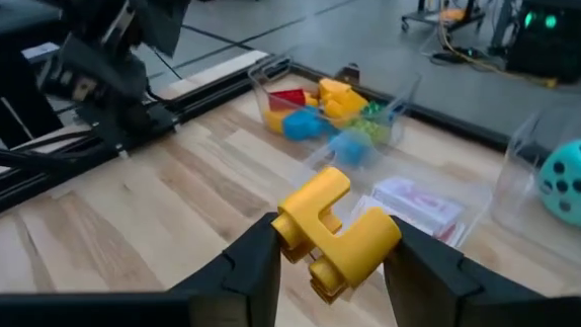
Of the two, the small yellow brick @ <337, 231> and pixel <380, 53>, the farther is pixel <380, 53>.
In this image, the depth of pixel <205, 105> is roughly 68 cm.
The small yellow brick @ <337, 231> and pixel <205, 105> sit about 64 cm from each other.
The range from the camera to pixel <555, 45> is 232 cm.
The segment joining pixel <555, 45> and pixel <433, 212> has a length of 279 cm.
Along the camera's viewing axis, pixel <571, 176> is 38 cm out.
